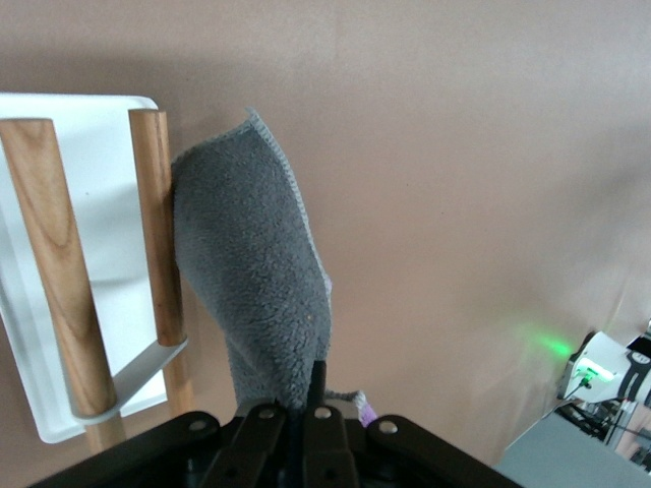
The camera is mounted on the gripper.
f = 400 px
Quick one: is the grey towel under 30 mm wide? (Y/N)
N.
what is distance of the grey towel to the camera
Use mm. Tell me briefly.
156 mm from the camera.
